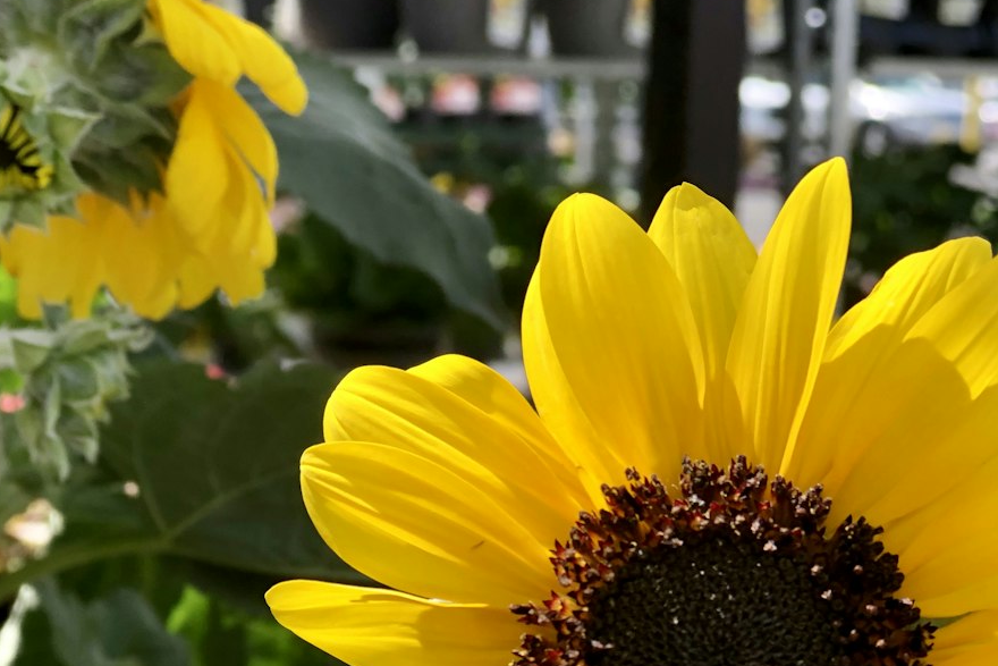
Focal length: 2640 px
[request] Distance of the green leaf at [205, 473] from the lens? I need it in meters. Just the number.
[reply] 0.653
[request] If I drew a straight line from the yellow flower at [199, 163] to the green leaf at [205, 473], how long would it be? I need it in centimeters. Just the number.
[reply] 16.1
